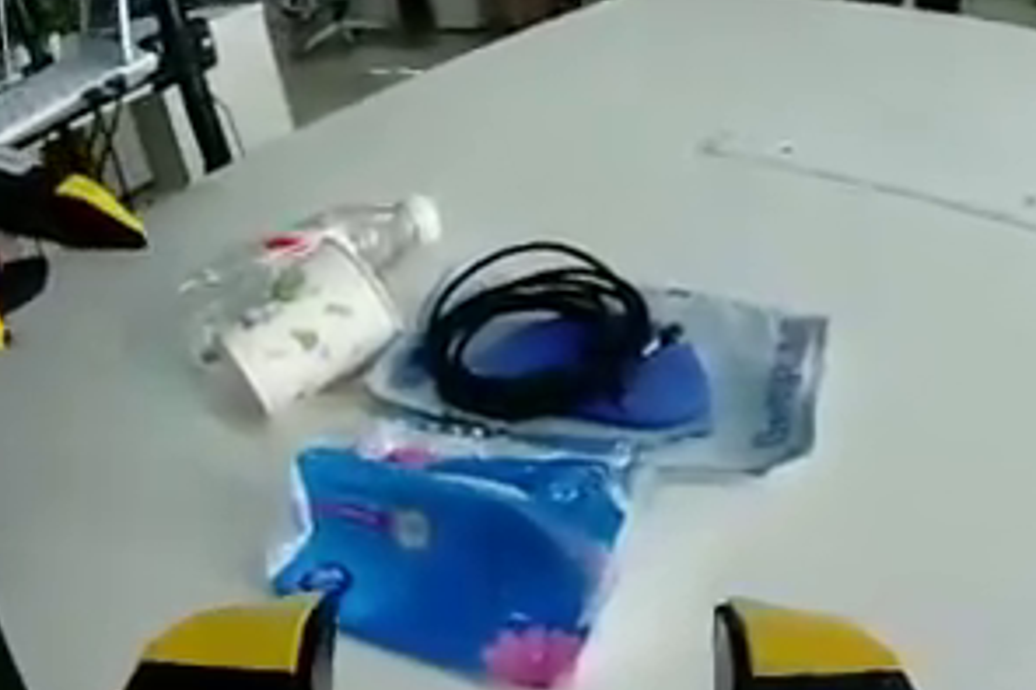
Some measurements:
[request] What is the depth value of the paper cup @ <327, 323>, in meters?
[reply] The depth is 0.359 m.
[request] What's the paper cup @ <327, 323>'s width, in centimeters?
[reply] Around 5.5 cm across.
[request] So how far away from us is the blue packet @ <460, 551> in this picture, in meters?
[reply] Its depth is about 0.261 m.
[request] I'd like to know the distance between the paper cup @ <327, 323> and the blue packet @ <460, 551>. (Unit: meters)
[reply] I get 0.145 m.
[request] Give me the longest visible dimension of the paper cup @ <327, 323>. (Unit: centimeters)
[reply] I make the paper cup @ <327, 323> about 8.3 cm.
